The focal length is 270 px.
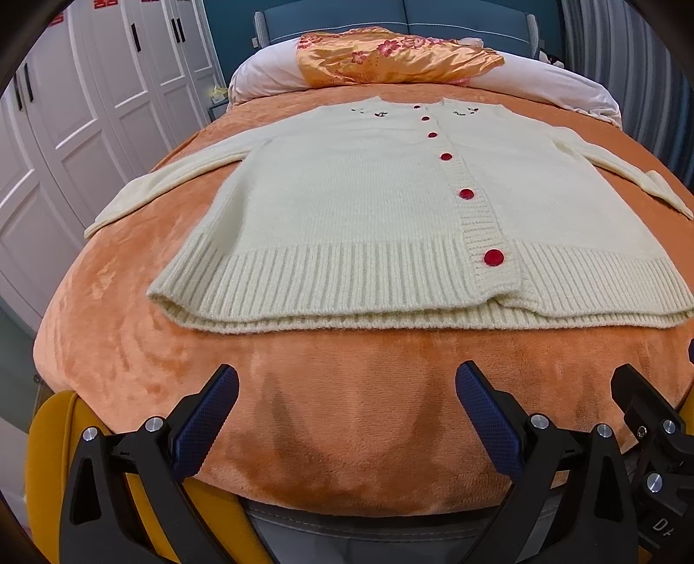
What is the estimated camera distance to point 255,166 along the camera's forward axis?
0.296 metres

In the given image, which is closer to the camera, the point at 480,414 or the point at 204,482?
the point at 480,414

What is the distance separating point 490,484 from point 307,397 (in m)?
0.104

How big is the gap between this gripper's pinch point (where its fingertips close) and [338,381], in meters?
0.012

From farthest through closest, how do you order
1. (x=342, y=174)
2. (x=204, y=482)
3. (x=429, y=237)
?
(x=342, y=174) → (x=429, y=237) → (x=204, y=482)

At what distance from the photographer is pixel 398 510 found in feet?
0.321

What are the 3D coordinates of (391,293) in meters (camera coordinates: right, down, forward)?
(0.024, 0.000, 0.149)

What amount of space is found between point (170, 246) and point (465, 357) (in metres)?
0.281

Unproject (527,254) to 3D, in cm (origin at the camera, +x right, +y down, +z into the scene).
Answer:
(12.2, -2.6, 15.3)

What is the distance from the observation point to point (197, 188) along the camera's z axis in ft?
1.059

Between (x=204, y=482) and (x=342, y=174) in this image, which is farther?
(x=342, y=174)

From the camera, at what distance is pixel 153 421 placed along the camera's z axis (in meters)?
0.064

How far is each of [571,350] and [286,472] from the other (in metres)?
0.174

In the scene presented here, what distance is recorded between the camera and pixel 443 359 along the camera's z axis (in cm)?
13.2

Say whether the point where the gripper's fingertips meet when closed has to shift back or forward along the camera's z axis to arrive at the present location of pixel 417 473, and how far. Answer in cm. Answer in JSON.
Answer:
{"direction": "back", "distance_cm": 2.9}

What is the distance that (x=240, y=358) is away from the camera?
0.147 m

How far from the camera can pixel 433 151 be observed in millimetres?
264

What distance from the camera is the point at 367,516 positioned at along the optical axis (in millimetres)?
101

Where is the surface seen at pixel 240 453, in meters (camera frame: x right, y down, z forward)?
(-0.057, 0.084, 0.115)

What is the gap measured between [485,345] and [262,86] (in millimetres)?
1155

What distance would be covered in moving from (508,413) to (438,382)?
0.057 metres

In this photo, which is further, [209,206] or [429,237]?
[209,206]

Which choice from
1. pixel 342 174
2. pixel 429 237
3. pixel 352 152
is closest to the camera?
pixel 429 237

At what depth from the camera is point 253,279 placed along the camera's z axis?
17.1 centimetres

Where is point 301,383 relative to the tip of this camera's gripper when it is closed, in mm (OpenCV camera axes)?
(-25, 13, 5)

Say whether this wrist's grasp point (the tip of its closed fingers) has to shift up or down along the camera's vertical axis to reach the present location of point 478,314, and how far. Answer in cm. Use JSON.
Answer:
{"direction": "up", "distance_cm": 2.3}
